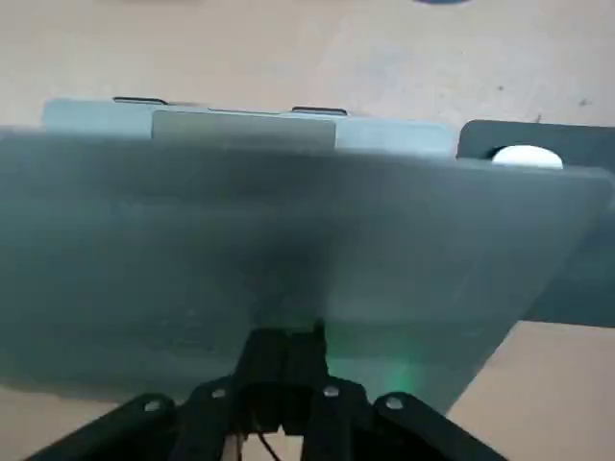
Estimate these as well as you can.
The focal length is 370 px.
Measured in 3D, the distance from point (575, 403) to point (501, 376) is 7.5 cm.
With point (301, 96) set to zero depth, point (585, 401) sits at 5.3 cm.
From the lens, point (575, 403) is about 34.1 cm away.
